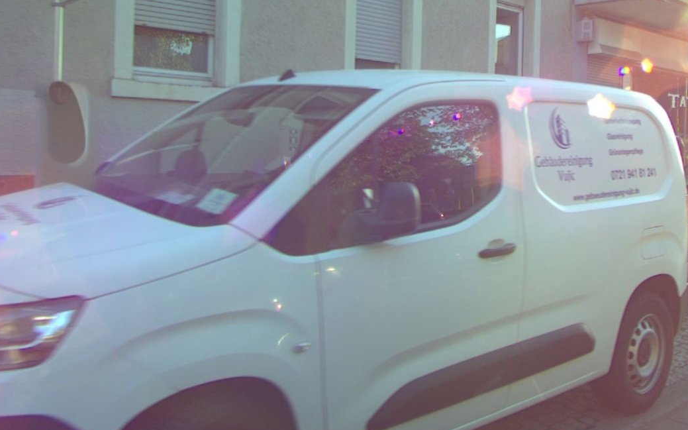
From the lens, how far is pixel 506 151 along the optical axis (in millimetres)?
2927

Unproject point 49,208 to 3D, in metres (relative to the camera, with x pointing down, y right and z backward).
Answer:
(-0.03, -1.09, -2.44)

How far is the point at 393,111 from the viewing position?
8.55 feet

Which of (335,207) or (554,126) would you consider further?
(335,207)

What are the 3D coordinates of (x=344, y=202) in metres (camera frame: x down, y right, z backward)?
(-0.08, 0.00, -3.96)

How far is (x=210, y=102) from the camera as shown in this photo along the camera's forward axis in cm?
341

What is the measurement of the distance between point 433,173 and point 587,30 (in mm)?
9491

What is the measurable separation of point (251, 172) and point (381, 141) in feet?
1.70

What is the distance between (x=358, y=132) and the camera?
8.14 feet

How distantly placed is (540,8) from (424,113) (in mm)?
8781

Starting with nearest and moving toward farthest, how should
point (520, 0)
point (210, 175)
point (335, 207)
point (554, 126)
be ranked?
1. point (210, 175)
2. point (554, 126)
3. point (335, 207)
4. point (520, 0)

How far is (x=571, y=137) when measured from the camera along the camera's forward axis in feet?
10.9

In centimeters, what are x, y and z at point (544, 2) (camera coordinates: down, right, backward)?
(-341, 335, -1071)

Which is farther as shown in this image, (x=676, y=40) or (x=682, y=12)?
(x=676, y=40)

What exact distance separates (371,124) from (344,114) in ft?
0.62

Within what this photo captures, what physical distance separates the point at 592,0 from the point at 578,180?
911 cm

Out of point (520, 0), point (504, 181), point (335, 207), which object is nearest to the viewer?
point (504, 181)

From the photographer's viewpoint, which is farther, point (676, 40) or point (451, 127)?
point (676, 40)

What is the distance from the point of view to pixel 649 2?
11134mm

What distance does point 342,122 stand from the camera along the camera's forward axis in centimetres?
241

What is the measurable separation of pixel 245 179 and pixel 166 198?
0.32 metres

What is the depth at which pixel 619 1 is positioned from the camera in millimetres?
11121

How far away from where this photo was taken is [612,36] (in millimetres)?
11822
